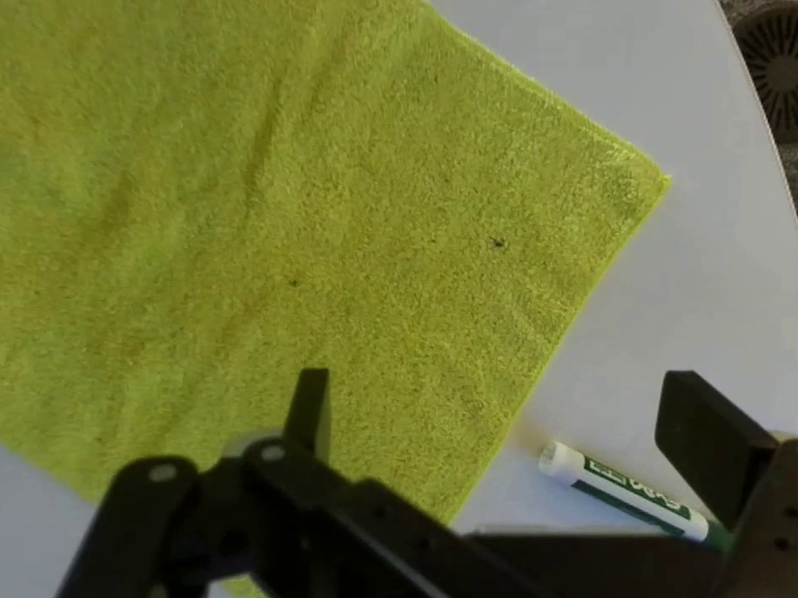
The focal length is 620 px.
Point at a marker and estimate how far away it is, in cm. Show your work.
Location: (626, 491)
Endpoints: (541, 453), (710, 532)
Size in the image = sqrt((710 - 541)**2 + (532 - 453)**2) = 187 px
True size ~ 9.5 cm
Depth = focal length * true size / size in the image = 620 * 9.5 / 187 = 31.5 cm
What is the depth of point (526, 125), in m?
0.313
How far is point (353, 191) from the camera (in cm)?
31.7
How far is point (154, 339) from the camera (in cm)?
32.3
